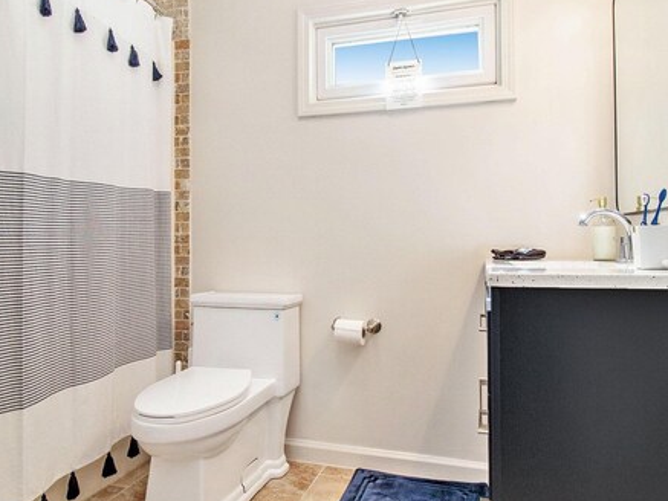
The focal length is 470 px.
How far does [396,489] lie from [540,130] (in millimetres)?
1582

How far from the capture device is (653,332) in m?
0.97

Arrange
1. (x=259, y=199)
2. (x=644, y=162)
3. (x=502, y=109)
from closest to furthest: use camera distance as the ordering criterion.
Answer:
1. (x=644, y=162)
2. (x=502, y=109)
3. (x=259, y=199)

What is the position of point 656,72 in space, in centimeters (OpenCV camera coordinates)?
(96, -53, 137)

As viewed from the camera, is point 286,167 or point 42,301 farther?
point 286,167

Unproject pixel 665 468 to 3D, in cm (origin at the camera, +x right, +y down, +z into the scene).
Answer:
(69, 45, 95)

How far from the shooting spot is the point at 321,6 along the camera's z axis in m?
2.22

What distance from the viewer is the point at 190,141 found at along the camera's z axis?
8.06ft

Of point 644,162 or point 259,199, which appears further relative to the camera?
point 259,199

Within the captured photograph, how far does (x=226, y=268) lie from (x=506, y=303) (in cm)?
162

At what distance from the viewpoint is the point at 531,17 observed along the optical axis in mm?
1914

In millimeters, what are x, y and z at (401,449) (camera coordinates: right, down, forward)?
(301, 886, 2074)

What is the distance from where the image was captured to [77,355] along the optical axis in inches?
70.6

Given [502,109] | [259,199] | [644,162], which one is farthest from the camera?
[259,199]

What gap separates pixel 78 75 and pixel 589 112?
6.52 ft

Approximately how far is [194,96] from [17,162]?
104 cm

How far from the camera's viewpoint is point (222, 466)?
5.75 feet

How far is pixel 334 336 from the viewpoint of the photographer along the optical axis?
2155mm

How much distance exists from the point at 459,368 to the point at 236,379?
3.07ft

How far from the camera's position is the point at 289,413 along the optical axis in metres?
2.23

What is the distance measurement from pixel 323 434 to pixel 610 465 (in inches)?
56.3

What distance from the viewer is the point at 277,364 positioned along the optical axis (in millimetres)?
2069
